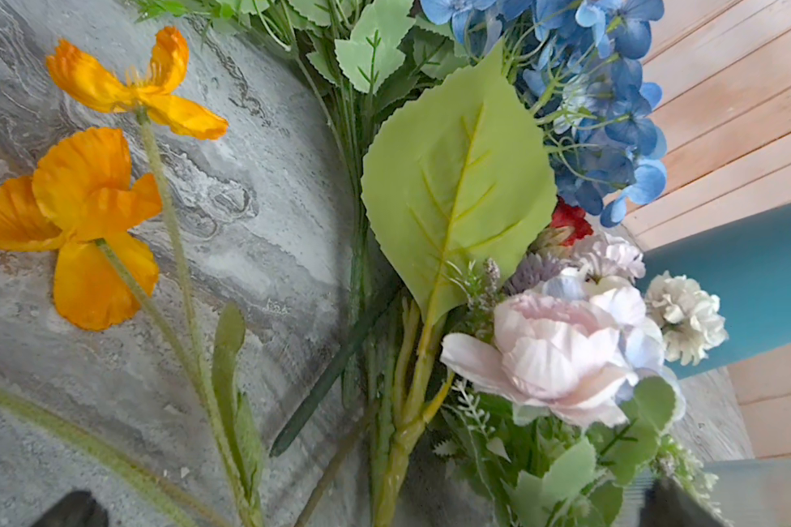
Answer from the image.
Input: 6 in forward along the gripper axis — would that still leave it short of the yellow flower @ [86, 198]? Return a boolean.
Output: False
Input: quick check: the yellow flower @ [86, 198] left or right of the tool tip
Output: Left.
